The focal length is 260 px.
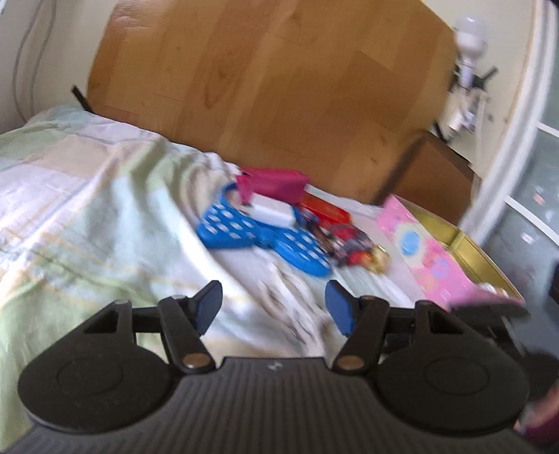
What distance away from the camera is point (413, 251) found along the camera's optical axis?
0.41 metres

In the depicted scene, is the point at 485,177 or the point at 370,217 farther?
the point at 485,177

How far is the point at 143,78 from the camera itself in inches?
16.12

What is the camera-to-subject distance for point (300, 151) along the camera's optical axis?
539mm

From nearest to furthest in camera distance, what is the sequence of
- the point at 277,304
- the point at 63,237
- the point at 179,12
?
the point at 63,237
the point at 277,304
the point at 179,12

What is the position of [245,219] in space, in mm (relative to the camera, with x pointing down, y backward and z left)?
(-6, -302, 32)

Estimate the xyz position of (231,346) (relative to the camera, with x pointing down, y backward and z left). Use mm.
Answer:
(84, -165, 28)

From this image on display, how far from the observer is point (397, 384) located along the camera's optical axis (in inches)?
1.87

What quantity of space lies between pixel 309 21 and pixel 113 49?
1.294ft

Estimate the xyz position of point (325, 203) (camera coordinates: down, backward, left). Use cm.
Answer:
(-3.8, -44.3, -9.1)

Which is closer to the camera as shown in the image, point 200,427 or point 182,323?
point 200,427

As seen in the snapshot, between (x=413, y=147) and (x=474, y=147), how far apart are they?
275mm

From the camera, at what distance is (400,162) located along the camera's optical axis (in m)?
0.57

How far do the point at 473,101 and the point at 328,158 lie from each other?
430 millimetres

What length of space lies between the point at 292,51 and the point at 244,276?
0.42 metres

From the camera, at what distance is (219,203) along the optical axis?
31.0cm

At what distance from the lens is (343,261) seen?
1.072 feet

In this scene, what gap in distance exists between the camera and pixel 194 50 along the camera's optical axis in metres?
0.40

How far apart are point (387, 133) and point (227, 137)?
1.173 feet

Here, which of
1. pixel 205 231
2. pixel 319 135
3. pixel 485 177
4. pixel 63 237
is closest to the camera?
pixel 63 237

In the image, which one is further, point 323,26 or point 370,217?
point 370,217

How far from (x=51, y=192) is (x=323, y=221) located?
38.5 centimetres

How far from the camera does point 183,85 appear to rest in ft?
1.41
